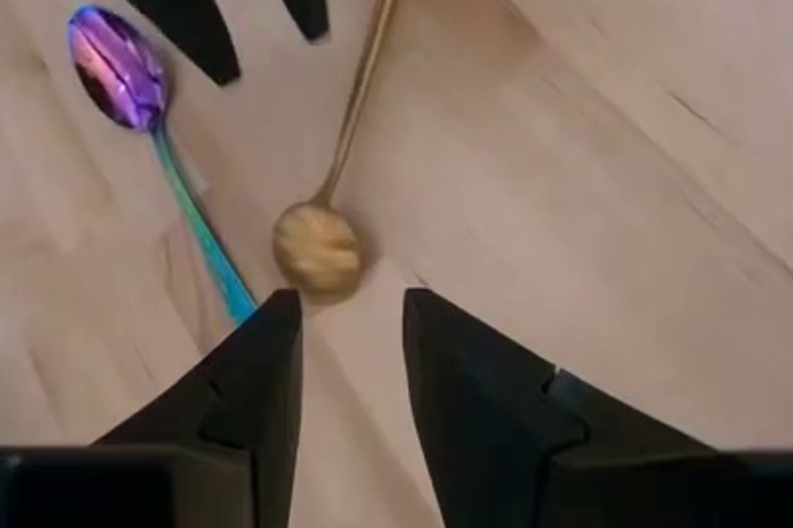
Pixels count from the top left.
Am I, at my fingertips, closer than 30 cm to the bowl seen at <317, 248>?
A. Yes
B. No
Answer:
A. Yes
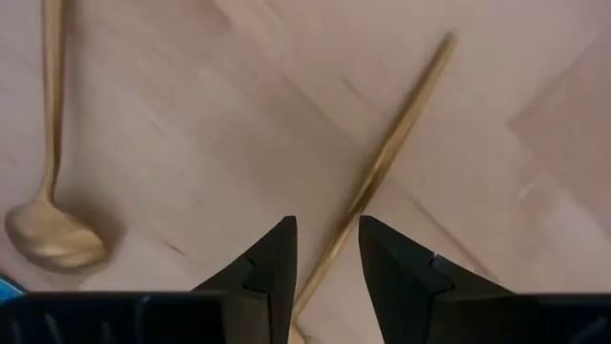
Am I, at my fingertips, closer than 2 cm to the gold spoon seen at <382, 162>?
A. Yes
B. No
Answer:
B. No
